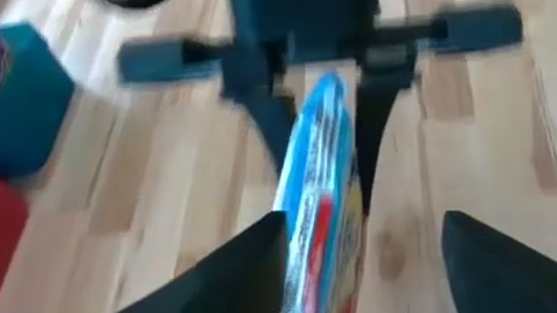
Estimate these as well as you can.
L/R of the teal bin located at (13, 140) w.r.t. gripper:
left
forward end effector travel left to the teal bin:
24.4 cm
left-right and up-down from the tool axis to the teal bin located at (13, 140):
27.0 cm to the left, then 5.5 cm down
